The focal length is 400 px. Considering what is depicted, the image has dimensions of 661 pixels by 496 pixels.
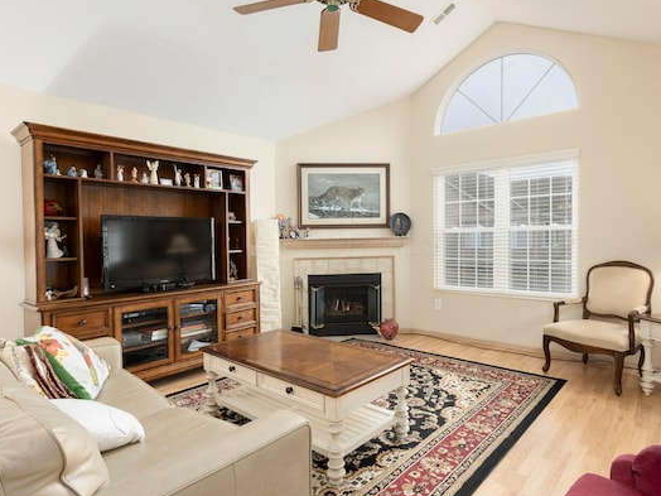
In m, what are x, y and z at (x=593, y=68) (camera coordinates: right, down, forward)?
(2.51, -1.71, 3.60)

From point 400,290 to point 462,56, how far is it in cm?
296

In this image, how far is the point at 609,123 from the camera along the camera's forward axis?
3.52m

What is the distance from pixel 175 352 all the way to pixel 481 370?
2.76 metres

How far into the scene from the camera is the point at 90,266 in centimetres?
355

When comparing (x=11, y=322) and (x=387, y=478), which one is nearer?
(x=387, y=478)

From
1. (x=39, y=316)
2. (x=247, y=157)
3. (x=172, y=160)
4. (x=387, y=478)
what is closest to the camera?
(x=387, y=478)

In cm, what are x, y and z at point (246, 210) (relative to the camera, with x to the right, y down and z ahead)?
(-88, -40, 430)

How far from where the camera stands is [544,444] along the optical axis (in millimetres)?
2310

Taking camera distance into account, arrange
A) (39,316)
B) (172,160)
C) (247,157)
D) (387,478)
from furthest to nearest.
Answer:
(247,157) → (172,160) → (39,316) → (387,478)

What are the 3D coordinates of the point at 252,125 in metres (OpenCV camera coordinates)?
(-0.87, -1.39, 4.56)

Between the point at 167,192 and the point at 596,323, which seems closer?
the point at 596,323

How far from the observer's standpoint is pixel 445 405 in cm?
288

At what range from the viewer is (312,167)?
503 cm

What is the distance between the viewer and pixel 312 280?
5.02m

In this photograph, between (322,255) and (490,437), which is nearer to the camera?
(490,437)

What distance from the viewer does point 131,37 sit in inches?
117

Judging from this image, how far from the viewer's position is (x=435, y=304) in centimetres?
488

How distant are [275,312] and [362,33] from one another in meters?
3.04

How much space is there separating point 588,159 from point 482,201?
3.75 feet

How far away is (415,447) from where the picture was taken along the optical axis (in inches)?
92.2

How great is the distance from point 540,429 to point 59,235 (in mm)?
3832

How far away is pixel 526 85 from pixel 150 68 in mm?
3669
